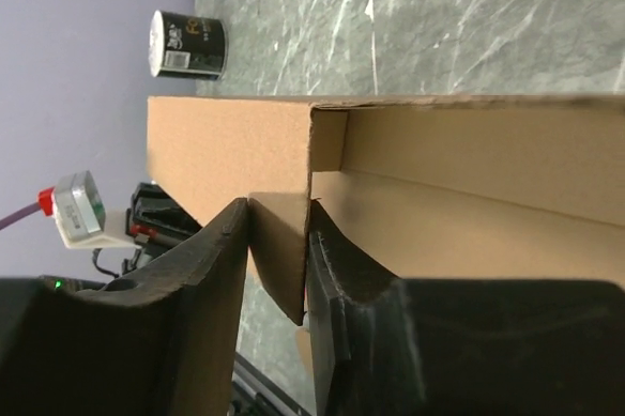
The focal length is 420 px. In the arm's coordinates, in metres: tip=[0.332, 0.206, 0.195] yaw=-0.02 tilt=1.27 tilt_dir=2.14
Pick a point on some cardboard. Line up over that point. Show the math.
Cardboard: at (476, 186)
Going straight down, the gripper lands at: (557, 196)
Gap right in the image: about -0.051 m
Gap up in the image: about 0.005 m
Image right, in the arm's axes = (cos(yaw), sin(yaw)) = (cos(-0.02), sin(-0.02)) = (1.000, -0.020)
Image up, in the arm's axes = (-sin(yaw), cos(yaw)) = (0.020, 1.000)
Move = gap right * image right + gap up * image up = -0.051 * (1.000, -0.020) + 0.005 * (0.020, 1.000) = (-0.051, 0.006) m
Goal = tip + move = (0.332, 0.206) + (-0.051, 0.006) = (0.281, 0.212) m
Distance to move = sqrt((-0.051)^2 + 0.006^2) = 0.051 m
Lined up before moving (within 0.02 m)? 0.051 >= 0.02, so no
